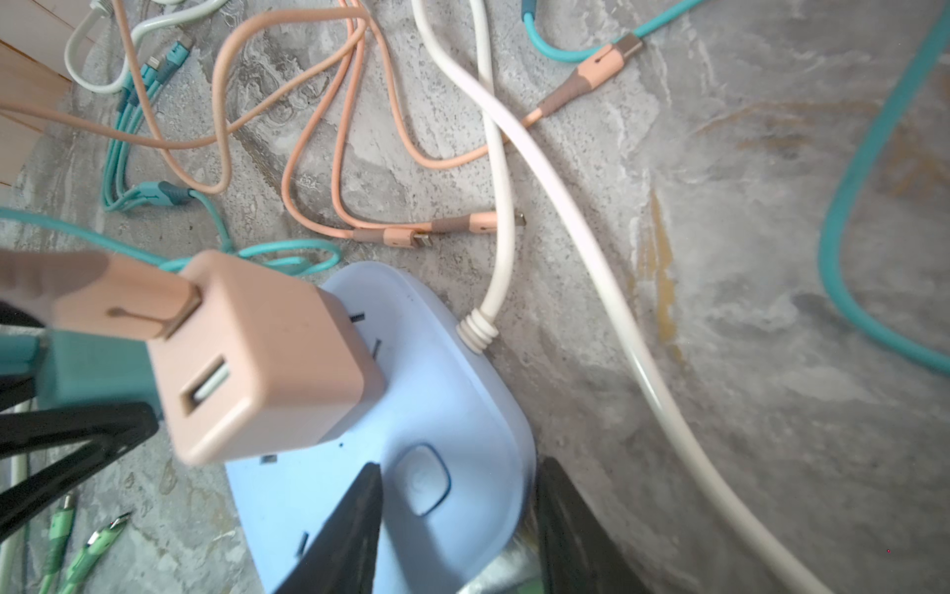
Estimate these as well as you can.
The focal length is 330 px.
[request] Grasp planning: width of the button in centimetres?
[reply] 1.5
